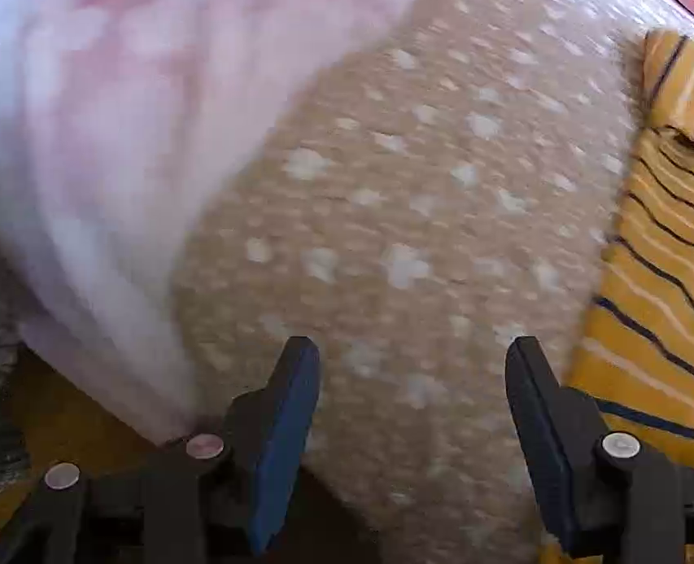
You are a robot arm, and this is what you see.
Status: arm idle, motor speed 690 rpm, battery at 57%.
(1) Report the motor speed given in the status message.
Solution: The motor speed is 690 rpm.
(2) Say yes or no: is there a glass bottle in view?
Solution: No, there is no glass bottle in view.
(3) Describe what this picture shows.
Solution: Two dark gripper fingers are over a tan fabric with white spots, with a pale pink and white fabric on the left and a yellow striped fabric on the right.
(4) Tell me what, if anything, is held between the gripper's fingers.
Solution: Nothing is clearly held.
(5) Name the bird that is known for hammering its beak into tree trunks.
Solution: The woodpecker
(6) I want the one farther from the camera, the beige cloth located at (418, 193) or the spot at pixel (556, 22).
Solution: spot at pixel (556, 22)
